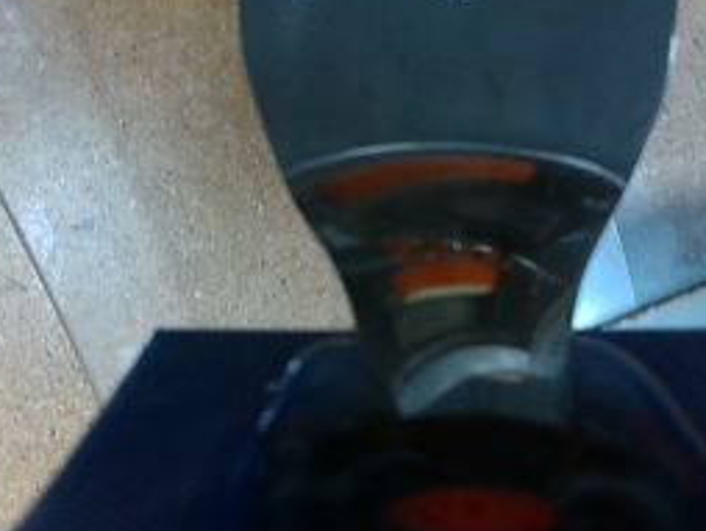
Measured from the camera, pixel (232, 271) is 10.5 inches away.
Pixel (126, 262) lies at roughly 10.4 inches from the camera.
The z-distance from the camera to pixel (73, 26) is 9.9 inches.
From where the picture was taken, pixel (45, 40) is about 9.9 inches away.
